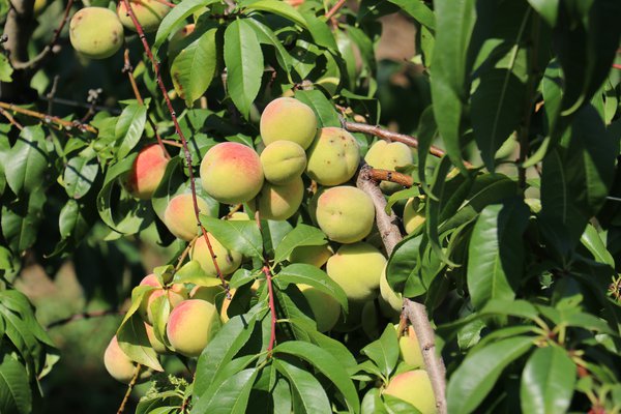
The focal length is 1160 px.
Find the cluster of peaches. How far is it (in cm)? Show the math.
Position in the image: (275, 203)
Edges: (108, 349), (412, 159)
Apparent size = sqrt((412 - 108)^2 + (349 - 159)^2) = 358 px
Real size: about 32.0 cm
Depth = focal length * real size / apparent size = 1160 * 32.0 / 358 = 103.7 cm
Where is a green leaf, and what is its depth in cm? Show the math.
Position in the image: (497, 252)
Edges: (480, 307), (508, 201)
Apparent size = sqrt((508 - 480)^2 + (307 - 201)^2) = 110 px
Real size: about 7.9 cm
Depth = focal length * real size / apparent size = 1160 * 7.9 / 110 = 83.3 cm
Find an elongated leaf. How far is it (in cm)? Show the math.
Position in the image: (242, 64)
Edges: (240, 20), (245, 117)
Apparent size = sqrt((245 - 240)^2 + (117 - 20)^2) = 97 px
Real size: about 8.9 cm
Depth = focal length * real size / apparent size = 1160 * 8.9 / 97 = 106.4 cm
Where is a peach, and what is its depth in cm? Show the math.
Position in the image: (232, 173)
Edges: (205, 154), (258, 191)
Apparent size = sqrt((258 - 205)^2 + (191 - 154)^2) = 65 px
Real size: about 5.7 cm
Depth = focal length * real size / apparent size = 1160 * 5.7 / 65 = 101.7 cm
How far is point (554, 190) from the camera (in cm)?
84.1
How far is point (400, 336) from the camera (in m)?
1.00
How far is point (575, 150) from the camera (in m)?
0.81
